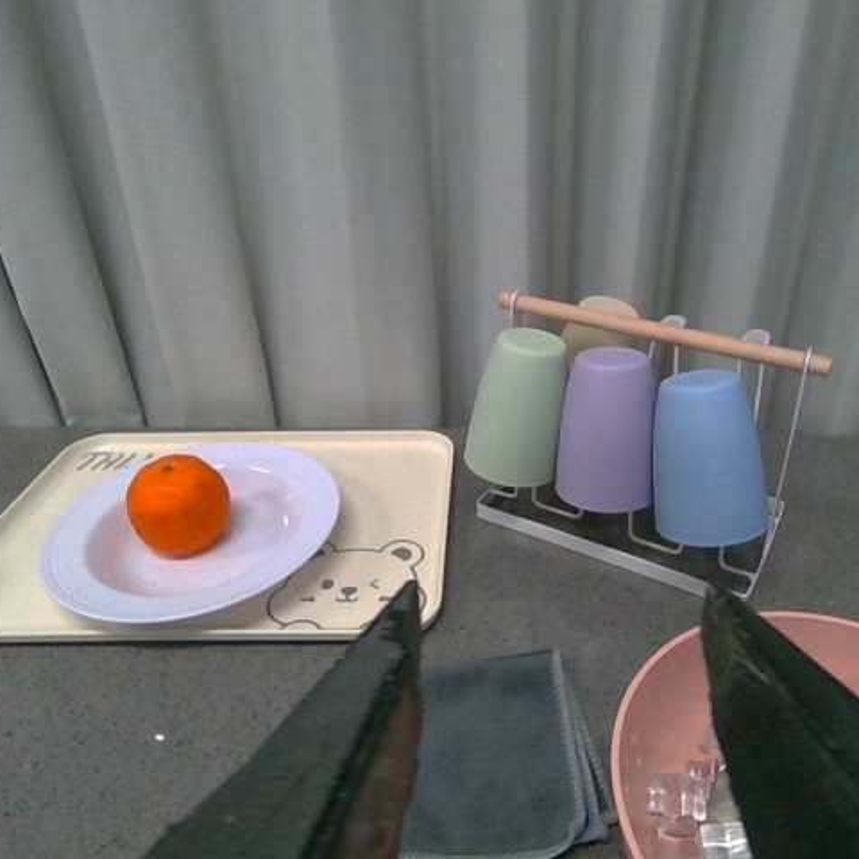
### how wide would u say the orange is
Approximately 7.4 cm.

### Camera-to-orange range?
Approximately 53.7 cm.

### What's the range from the camera to the plate at x=101, y=571?
Approximately 53.6 cm.

